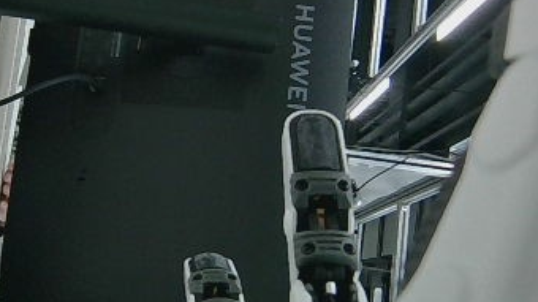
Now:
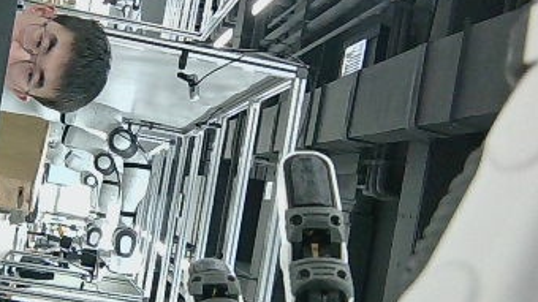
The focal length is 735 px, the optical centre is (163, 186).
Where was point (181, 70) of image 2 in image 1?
hidden
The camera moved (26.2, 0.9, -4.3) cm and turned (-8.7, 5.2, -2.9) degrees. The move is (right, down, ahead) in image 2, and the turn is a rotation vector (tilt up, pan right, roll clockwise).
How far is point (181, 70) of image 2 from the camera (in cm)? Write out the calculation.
Same point in image 1: hidden, so can't triangulate
Estimated depth ~ 222.2 cm
